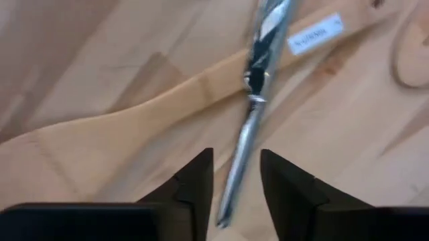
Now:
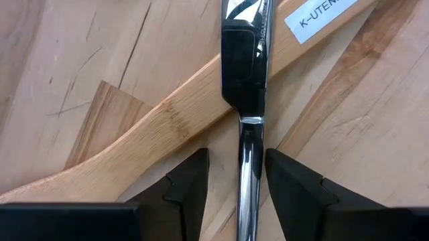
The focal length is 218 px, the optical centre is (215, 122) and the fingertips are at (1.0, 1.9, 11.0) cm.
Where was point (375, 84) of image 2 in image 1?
[329, 90]
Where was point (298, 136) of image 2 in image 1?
[281, 114]
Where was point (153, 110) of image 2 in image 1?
[192, 79]
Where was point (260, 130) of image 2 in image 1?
[261, 105]
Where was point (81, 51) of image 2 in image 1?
[143, 28]
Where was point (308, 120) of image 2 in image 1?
[287, 105]
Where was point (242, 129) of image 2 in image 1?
[249, 102]
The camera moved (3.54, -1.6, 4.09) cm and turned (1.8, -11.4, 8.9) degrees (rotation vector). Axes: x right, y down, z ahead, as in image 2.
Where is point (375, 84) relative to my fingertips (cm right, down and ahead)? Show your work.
Match in image 1: (329, 90)
Lens distortion: small, but the point shifts too little to triangulate reliably
Estimated depth ≈ 10.0 cm
Right of the camera = (x - centre x) · depth / focal length = (375 - 215) · 10.0 / 218 = 7.3 cm
Down from the camera = (y - centre y) · depth / focal length = (84 - 122) · 10.0 / 218 = -1.7 cm
Offset = (right, down, depth) - fingertips = (7.3, -1.7, 10.0) - (1.0, 1.9, 11.0) = (6.3, -3.6, -1.0) cm
If I closed now, would that point be between the fingertips? no
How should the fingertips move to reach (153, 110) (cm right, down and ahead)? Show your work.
Match in image 1: (192, 79)
Lens distortion: small
Without the rotation = (192, 79) rotated by (-1.8, 11.4, -8.9) degrees = (230, 87)
Shift in x = 230 - 153 = 77 px
Pixels from centre = 230 - 215 = 15 px
Depth = (focal length · move right - pixels from centre · move ahead) / shift = (218 · 3.54 - 15 · 4.09) / 77 = (771.72 - 61.35) / 77 = 710.37 / 77 = 9.2 cm
Right of the camera = (x - centre x) · depth / focal length = (153 - 215) · 9.2 / 218 = -2.6 cm
Down from the camera = (y - centre y) · depth / focal length = (110 - 122) · 9.2 / 218 = -0.5 cm
Offset = (right, down, depth) - fingertips = (-2.6, -0.5, 9.2) - (1.0, 1.9, 11.0) = (-3.6, -2.4, -1.8) cm
If I closed now, would that point be between the fingertips? no
